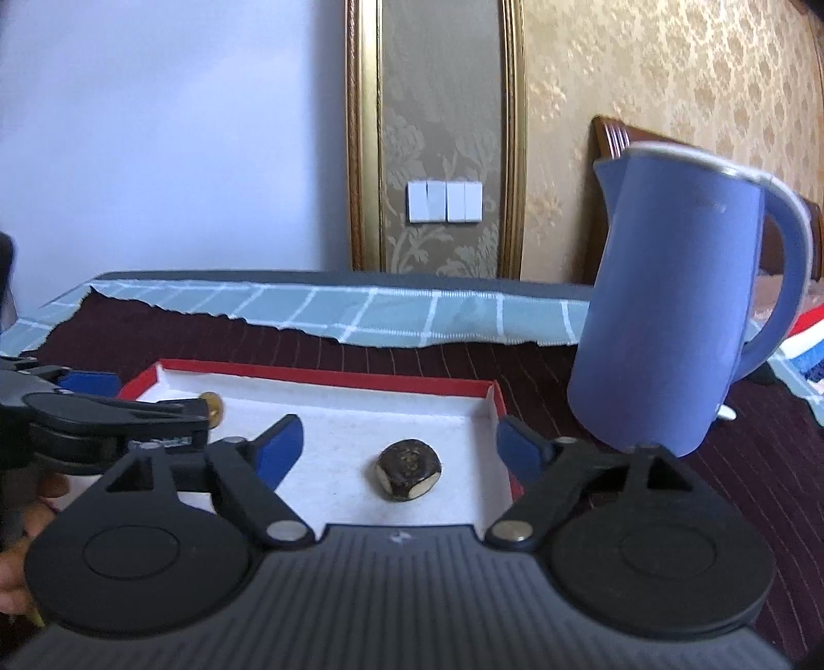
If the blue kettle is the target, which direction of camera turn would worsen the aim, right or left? Left.
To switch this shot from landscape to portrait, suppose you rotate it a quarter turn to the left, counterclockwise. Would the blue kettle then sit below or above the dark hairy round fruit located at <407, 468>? Above.
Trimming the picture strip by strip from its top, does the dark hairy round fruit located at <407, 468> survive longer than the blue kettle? Yes.
